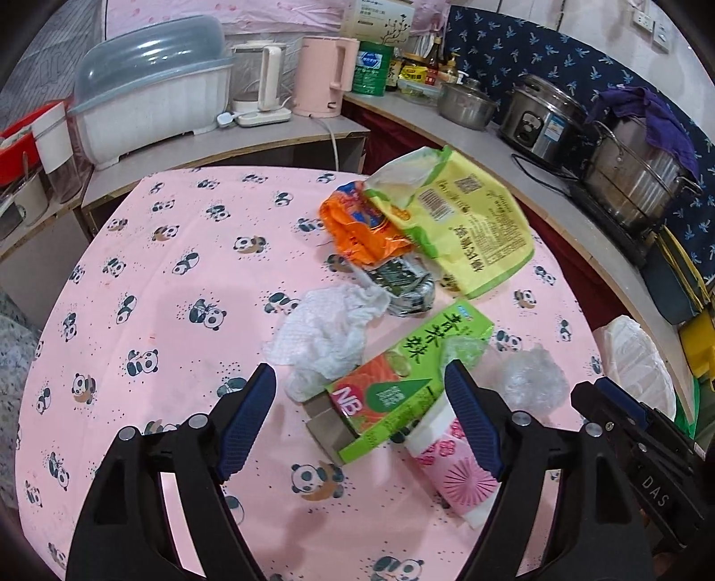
[request] i need the depth for the spot at (542, 156)
Reply in plain English.
[reply] Depth: 60.3 centimeters.
[request] Please compare the spot at (361, 458) and the spot at (420, 200) and say which is nearer to the camera. Reply in plain English.
[reply] The spot at (361, 458) is nearer the lens.
[request] How far does the spot at (558, 111) lie from the point of view of this shot? Reply in plain English.
[reply] Roughly 49.0 centimeters from the viewpoint.
[request] Compute the depth of the spot at (221, 89) in camera coordinates. Reply in plain English.
[reply] Estimated at 43.8 centimeters.
[request] Which is farther away in this picture, the spot at (388, 420) or the spot at (295, 187)? Reply in plain English.
[reply] I'd go with the spot at (295, 187).
[request] Distance from the spot at (361, 458) to the spot at (295, 187)? Reply in plain English.
[reply] Best guess: 33.1 centimeters.
